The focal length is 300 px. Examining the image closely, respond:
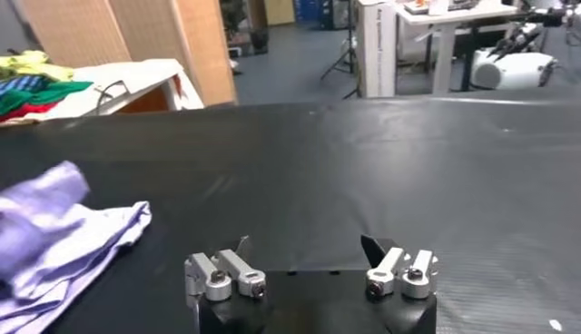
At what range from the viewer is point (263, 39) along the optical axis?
4.77m

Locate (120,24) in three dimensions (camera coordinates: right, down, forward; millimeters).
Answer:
(-1210, -1037, 2081)

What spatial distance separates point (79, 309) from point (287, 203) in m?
0.21

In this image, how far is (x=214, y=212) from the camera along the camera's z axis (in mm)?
338

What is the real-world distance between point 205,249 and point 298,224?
9.5cm

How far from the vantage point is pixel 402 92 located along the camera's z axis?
8.758ft

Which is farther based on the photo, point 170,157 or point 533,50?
point 533,50

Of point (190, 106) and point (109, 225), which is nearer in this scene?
point (109, 225)

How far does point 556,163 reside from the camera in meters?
0.33

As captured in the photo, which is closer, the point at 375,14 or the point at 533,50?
the point at 375,14

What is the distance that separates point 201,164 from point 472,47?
2.19m

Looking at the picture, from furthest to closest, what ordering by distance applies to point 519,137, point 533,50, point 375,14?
point 533,50, point 375,14, point 519,137

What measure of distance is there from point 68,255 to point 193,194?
0.14 meters

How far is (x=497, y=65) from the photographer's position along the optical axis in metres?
2.22

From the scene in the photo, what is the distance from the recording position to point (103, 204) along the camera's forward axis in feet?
1.26

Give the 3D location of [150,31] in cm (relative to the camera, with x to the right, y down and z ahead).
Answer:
(-98.3, -97.0, 205.1)

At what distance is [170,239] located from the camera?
31.2cm

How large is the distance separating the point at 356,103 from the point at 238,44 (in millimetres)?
4724

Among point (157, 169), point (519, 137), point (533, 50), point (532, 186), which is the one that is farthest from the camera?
point (533, 50)

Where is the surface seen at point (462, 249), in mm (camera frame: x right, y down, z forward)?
(145, 66, 251)

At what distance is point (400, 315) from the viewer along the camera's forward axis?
12.9 cm

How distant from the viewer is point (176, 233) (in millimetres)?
317

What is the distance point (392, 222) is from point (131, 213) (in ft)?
0.90
